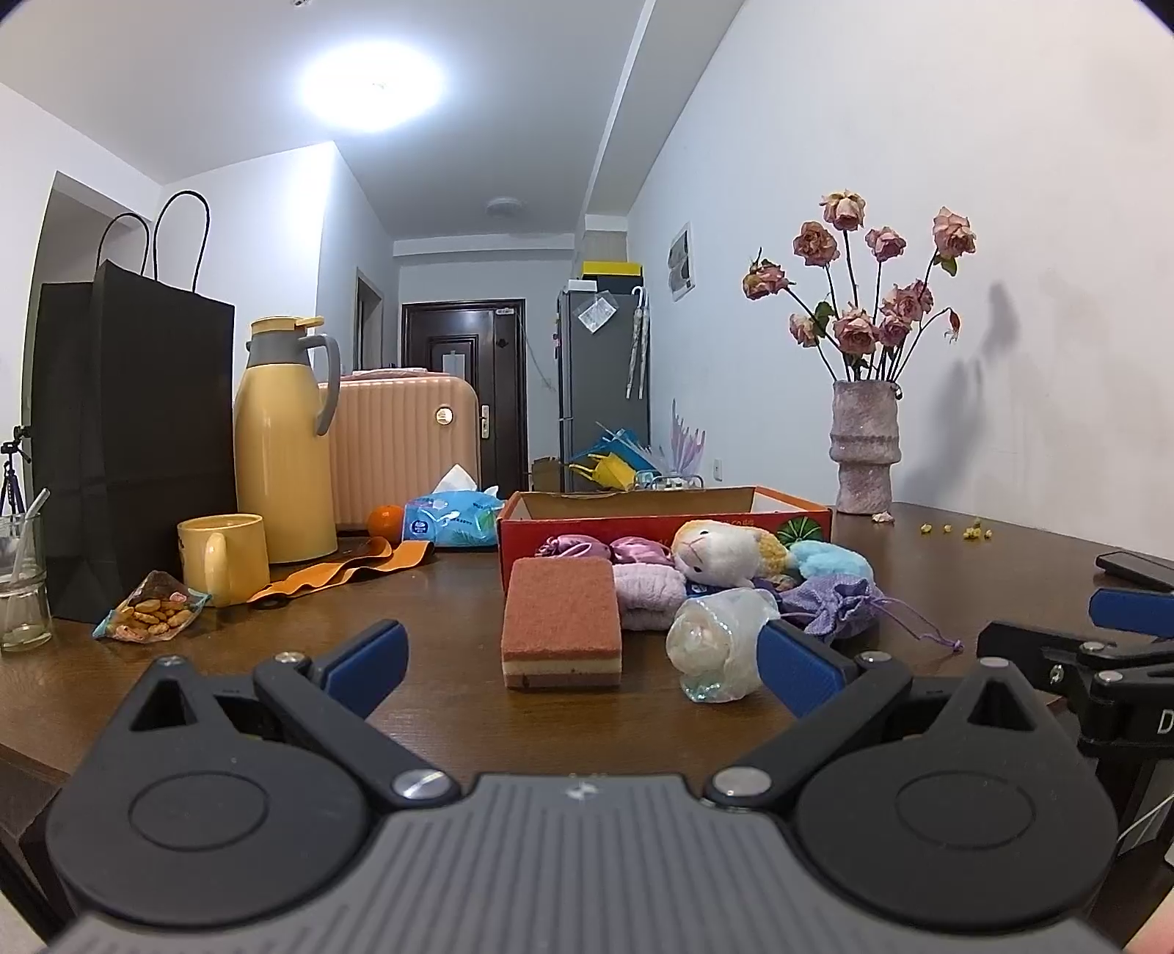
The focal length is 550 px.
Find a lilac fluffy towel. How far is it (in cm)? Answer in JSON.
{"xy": [650, 591], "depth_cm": 38.5}
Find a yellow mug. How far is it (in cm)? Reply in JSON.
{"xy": [221, 551], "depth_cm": 39.0}
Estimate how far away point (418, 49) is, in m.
1.819
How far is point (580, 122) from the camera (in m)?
2.631
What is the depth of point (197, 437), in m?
0.482
